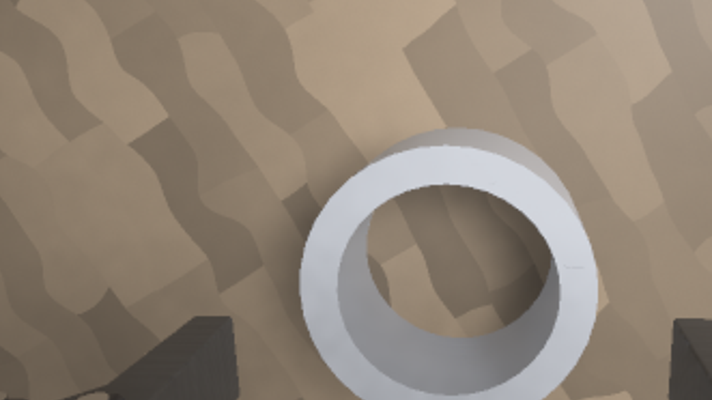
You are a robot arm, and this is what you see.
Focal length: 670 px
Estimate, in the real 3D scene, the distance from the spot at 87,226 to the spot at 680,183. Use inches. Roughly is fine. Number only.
10
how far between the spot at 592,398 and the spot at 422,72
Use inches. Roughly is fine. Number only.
6
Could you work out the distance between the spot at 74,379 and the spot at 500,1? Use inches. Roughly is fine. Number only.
10
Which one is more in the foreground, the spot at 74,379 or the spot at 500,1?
spot at 500,1
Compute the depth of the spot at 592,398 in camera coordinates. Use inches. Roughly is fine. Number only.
11
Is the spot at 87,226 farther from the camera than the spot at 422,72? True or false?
true
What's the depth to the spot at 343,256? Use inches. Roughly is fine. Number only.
9
